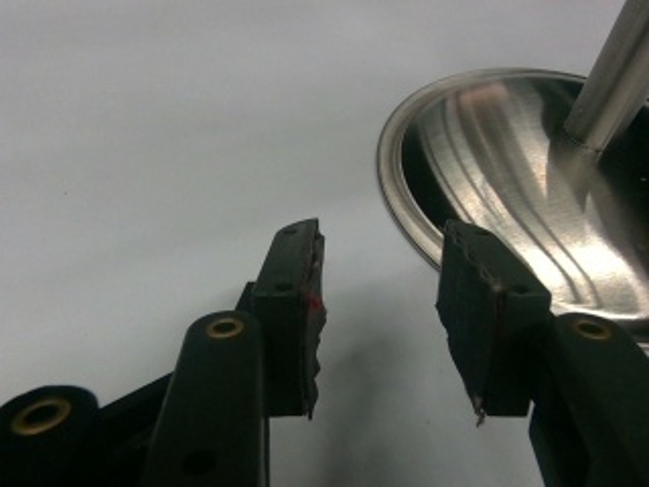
How far away from the viewer does the spot at pixel <364, 400> sit (centimetres)? Round it. Reply in plain English. Answer: In camera coordinates, the spot at pixel <364, 400> has a depth of 11 cm.
Could you estimate how far the spot at pixel <645, 193> is from the camera (centimetres)? Round it. Reply in plain English. Answer: From the viewpoint of this photo, the spot at pixel <645, 193> is 15 cm away.
Quick check: how far is the spot at pixel <191, 88> from the pale desk at <114, 122> (centimetres)? Round it. Reply in plain English. Answer: distance from the spot at pixel <191, 88> to the pale desk at <114, 122> is roughly 4 cm
Is the spot at pixel <570, 283> further away from the camera than the pale desk at <114, 122>? Answer: no
